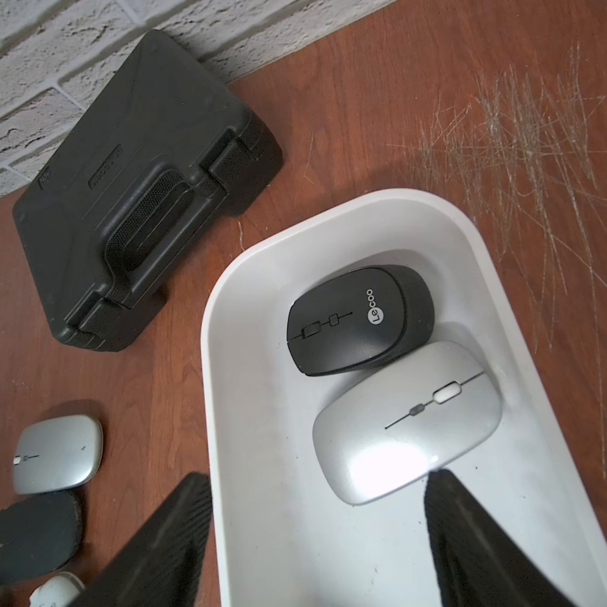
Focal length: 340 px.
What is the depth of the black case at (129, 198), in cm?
26.7
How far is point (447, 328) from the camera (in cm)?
21.4
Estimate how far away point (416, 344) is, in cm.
20.4
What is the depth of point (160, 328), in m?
0.31
